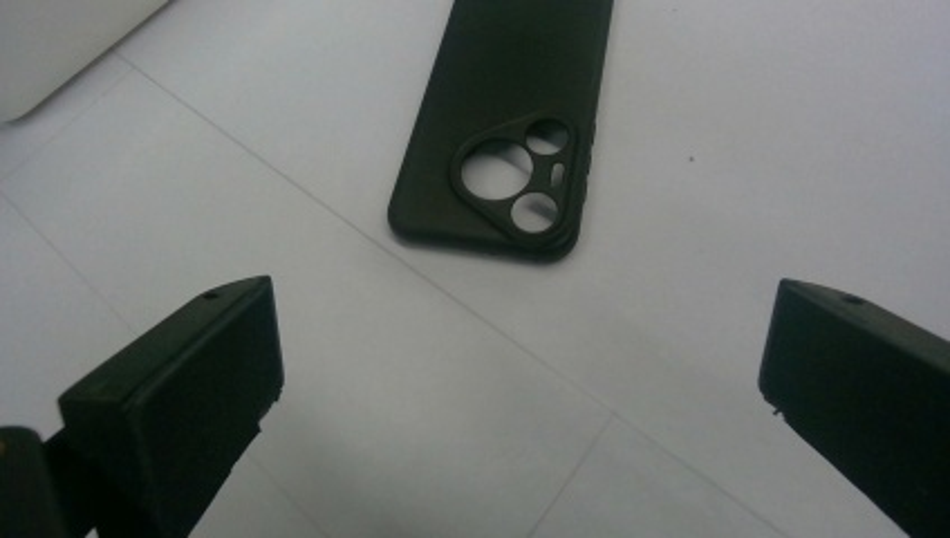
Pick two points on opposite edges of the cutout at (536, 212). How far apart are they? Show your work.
True size ≈ 1.8 cm
Edge pixels: (511, 212), (556, 212)
Size in the image = 556 - 511 = 45 px
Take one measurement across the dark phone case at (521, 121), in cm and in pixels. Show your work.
True size ≈ 7.6 cm
Edge pixels: (422, 106), (592, 133)
Size in the image = √((592 - 422)² + (133 - 106)²) = 172 px
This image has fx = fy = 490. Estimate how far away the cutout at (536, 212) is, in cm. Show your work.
Distance = focal length × true size / size in the image = 490 × 1.8 / 45 = 19.6 cm
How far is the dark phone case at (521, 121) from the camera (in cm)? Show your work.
Distance = focal length × true size / size in the image = 490 × 7.6 / 172 = 21.7 cm
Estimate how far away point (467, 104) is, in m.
0.216
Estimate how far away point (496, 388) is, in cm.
17.7
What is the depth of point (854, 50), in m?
0.211
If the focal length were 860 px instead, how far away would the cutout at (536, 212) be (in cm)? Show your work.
Distance = focal length × true size / size in the image = 860 × 1.8 / 45 = 34.4 cm
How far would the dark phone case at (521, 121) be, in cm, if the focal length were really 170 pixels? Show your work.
Distance = focal length × true size / size in the image = 170 × 7.6 / 172 = 7.5 cm
